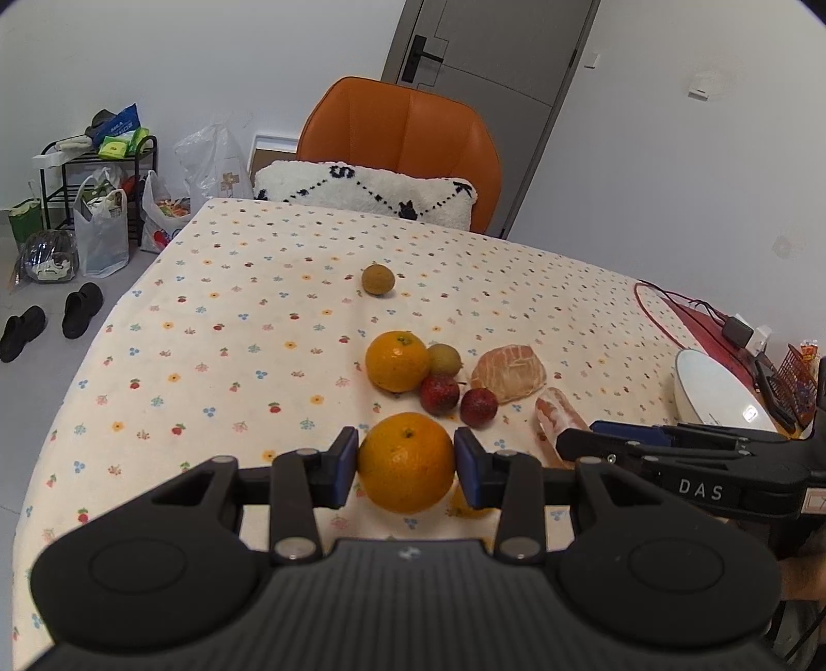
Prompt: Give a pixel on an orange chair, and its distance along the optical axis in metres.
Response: (403,123), 0.791 meters

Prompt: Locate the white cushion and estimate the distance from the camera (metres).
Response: (361,193), 0.696 meters

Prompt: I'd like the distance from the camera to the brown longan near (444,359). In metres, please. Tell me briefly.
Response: It's 0.249 meters away.

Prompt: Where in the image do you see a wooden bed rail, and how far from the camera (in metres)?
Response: This photo doesn't show any wooden bed rail.

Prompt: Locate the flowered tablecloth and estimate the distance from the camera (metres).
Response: (232,310), 0.257 meters

